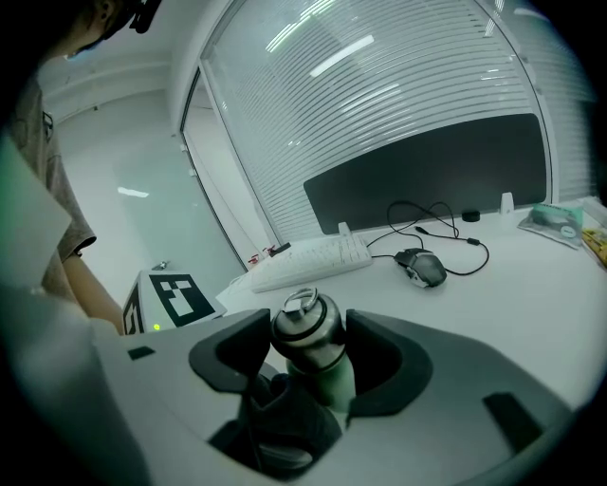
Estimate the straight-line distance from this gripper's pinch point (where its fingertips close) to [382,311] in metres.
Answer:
0.17

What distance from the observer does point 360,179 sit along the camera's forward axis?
41.4 cm

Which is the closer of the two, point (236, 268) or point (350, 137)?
point (350, 137)

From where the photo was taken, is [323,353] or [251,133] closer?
[323,353]

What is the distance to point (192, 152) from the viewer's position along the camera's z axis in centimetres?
129.1

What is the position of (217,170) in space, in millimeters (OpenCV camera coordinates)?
(-1225, -995, 1687)

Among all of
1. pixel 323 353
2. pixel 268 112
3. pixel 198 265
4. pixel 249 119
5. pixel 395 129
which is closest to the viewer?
pixel 323 353

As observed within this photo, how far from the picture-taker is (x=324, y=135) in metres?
0.45

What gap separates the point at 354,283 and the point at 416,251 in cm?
14.4

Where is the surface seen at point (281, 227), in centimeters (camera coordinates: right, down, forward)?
(-14.4, -8.6, 82.4)

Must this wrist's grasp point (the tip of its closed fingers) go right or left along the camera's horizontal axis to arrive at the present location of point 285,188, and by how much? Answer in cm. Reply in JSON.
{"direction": "left", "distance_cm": 9.5}

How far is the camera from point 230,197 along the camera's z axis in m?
1.83

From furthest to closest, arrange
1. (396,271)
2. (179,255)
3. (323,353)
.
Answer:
(179,255) → (396,271) → (323,353)

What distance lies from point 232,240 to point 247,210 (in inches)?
20.85

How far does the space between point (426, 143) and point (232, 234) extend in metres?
1.99

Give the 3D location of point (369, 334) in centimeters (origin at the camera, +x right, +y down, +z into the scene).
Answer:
(3.3, 4.8, 6.4)

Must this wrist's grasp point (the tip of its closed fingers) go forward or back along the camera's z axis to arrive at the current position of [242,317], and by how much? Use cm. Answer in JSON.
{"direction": "back", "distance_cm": 3.2}

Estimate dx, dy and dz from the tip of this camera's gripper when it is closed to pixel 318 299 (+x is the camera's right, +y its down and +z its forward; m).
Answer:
(0.015, -0.013, -0.011)

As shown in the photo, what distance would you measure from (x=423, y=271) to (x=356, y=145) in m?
0.43

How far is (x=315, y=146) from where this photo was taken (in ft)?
1.60

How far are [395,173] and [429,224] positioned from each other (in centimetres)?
17.9

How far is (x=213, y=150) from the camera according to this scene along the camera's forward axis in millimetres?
1628

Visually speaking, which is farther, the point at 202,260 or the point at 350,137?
the point at 202,260

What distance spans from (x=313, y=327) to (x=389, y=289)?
0.710 feet

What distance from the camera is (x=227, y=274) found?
4.868 ft

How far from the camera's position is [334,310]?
0.09 meters

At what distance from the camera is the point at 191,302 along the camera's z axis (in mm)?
104
